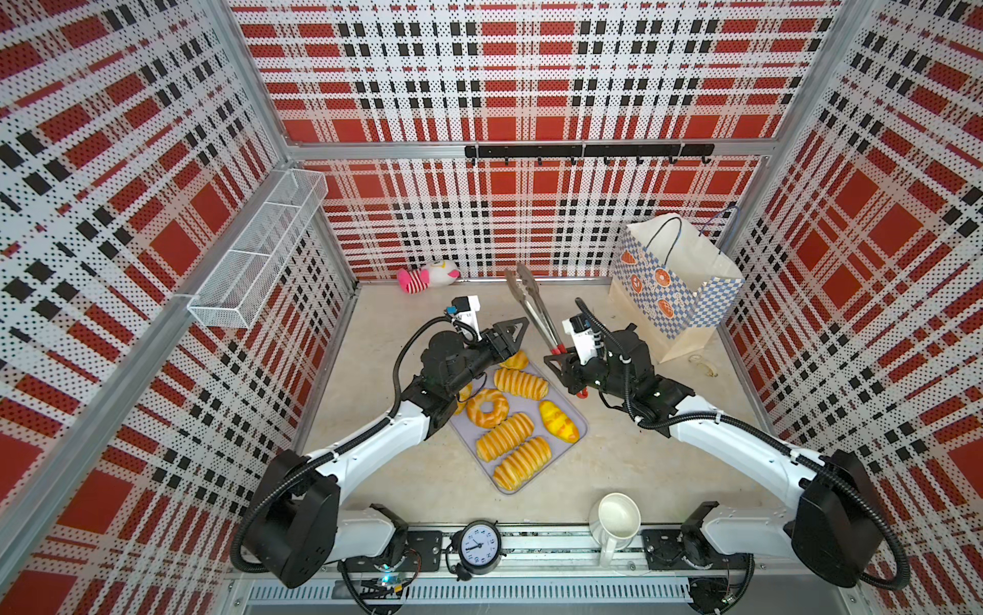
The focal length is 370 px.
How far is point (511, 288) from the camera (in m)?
0.763
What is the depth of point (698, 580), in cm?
73.8
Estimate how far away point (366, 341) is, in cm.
108.2
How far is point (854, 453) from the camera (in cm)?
74.0
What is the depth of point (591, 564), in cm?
74.5
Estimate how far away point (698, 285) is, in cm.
84.9
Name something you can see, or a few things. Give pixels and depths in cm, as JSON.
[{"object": "yellow fake bread loaf", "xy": [557, 422], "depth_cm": 89.2}, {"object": "pink white plush toy", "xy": [435, 273], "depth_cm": 116.0}, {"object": "black round clock", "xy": [477, 549], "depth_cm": 72.9}, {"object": "white mug", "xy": [615, 518], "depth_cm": 78.9}]
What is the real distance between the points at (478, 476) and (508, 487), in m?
0.081
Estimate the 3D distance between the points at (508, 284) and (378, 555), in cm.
53.3
